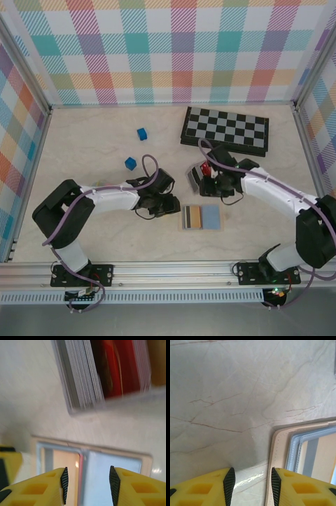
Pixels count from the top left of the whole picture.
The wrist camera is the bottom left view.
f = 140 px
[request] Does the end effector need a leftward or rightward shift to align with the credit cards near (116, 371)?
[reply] right
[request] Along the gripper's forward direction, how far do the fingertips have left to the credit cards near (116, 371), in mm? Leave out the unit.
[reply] 42
